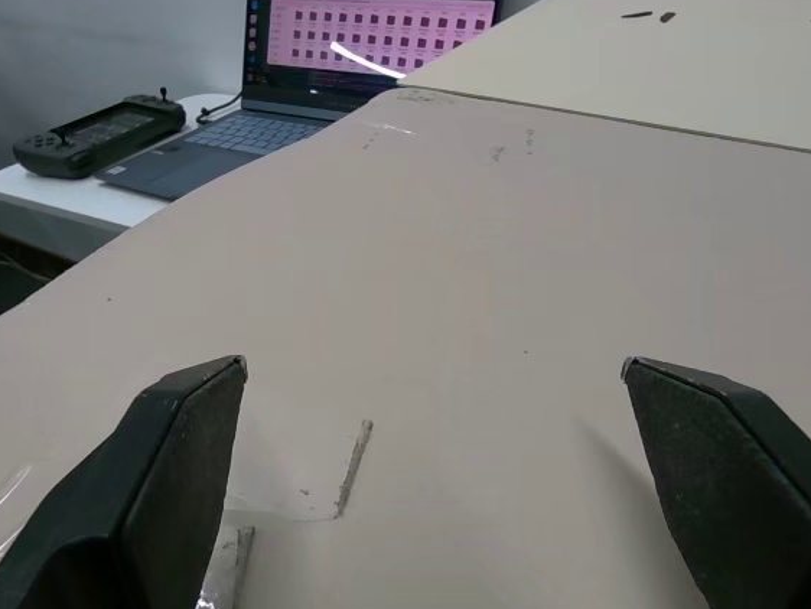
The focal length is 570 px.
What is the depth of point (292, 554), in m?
0.105
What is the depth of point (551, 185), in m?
0.225
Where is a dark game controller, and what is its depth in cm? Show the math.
Pixel: (97, 133)
Opposite edges: (26, 169), (181, 107)
Size in pixels = sqrt((181 - 26)**2 + (169 - 107)**2) = 167 px
Real size ~ 20.5 cm
Depth = focal length * real size / size in pixels = 570 * 20.5 / 167 = 70.0 cm
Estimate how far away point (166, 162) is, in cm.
63.9
